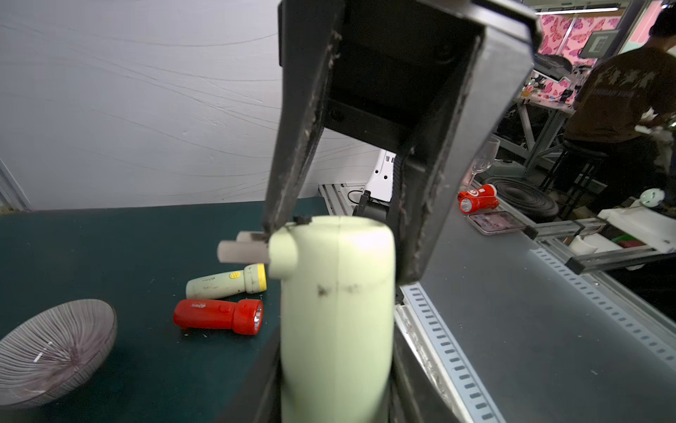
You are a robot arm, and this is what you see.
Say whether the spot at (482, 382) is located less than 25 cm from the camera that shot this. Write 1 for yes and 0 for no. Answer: 0
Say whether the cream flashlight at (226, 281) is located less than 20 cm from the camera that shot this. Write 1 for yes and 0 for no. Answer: 0
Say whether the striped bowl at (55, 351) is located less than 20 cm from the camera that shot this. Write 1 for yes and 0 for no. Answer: 0
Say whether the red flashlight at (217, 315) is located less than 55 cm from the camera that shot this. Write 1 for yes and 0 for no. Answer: 1
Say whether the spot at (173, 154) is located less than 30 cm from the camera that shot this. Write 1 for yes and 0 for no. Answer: 0
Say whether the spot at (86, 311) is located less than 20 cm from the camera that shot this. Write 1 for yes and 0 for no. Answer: 0
